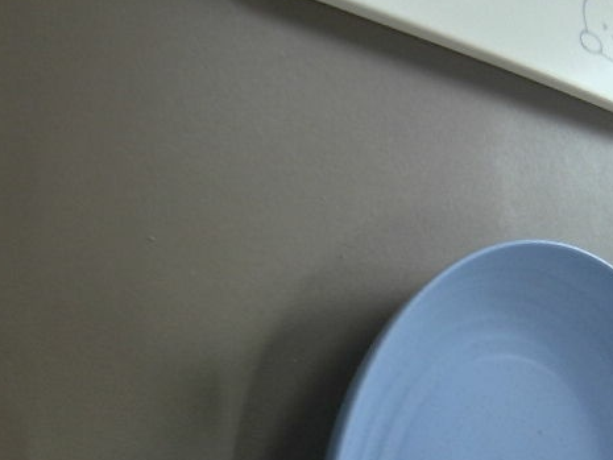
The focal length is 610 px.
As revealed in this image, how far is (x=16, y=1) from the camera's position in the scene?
7.34 inches

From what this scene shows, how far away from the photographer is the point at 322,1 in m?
0.245

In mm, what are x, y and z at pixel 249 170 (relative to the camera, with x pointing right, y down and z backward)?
(-20, -21, -220)

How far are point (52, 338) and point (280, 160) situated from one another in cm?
10.0

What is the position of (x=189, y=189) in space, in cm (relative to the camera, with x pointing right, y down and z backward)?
(-4.0, -1.4, -20.6)

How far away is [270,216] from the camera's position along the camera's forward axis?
221 mm

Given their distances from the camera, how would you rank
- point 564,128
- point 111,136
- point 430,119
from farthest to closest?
point 564,128 → point 430,119 → point 111,136

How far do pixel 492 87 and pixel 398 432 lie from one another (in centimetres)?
16.9

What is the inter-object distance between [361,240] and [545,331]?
0.098 metres

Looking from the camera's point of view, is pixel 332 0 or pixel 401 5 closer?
pixel 332 0

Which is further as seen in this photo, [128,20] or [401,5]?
[401,5]

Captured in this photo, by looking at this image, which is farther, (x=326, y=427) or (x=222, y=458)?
(x=326, y=427)

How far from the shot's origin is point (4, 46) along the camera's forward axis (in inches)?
7.19

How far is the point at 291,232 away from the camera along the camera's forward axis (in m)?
0.224

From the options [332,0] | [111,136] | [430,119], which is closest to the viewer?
[111,136]

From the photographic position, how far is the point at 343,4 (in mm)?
248

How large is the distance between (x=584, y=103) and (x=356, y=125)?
15.5cm

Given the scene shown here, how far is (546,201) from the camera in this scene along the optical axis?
0.992 ft

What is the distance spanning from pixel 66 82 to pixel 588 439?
0.262 metres

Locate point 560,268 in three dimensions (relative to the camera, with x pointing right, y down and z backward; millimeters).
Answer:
(107, 16, -262)

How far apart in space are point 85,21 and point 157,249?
0.254ft

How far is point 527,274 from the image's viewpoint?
0.844 ft

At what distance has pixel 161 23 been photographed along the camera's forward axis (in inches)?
8.31
